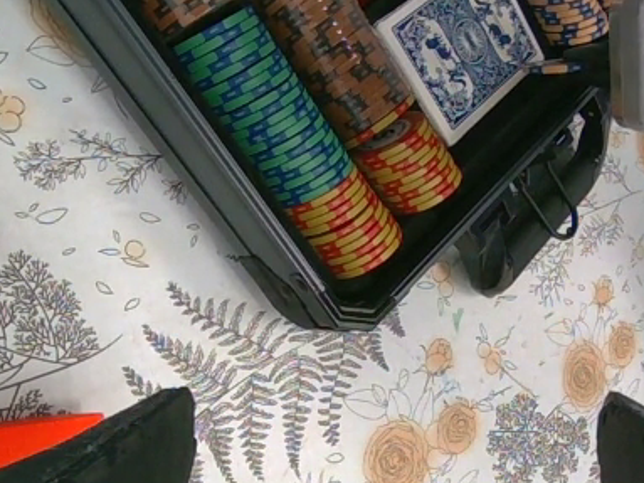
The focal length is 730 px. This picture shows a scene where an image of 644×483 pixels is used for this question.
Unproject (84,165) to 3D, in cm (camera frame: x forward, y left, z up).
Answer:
(28.7, 8.8, 2.8)

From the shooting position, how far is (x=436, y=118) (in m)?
0.343

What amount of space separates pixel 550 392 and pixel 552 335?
0.034 metres

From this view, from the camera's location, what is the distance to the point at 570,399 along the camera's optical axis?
0.413m

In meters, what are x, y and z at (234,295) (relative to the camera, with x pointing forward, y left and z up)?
(0.312, 0.036, -0.023)

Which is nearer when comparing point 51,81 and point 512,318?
point 51,81

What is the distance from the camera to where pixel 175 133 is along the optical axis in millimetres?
276

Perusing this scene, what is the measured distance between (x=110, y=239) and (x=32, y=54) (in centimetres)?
7.1

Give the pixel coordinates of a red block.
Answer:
(12, 445)

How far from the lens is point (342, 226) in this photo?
290 millimetres

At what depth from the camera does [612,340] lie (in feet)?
1.439

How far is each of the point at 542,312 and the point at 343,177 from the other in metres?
0.178

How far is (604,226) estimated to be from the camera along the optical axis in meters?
0.444

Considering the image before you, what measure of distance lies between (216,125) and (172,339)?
0.285ft

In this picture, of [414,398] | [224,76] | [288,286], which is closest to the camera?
[224,76]

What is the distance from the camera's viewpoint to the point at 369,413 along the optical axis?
0.340 m

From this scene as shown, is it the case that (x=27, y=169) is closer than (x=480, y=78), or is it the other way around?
(x=27, y=169)

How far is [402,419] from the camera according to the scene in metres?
0.349
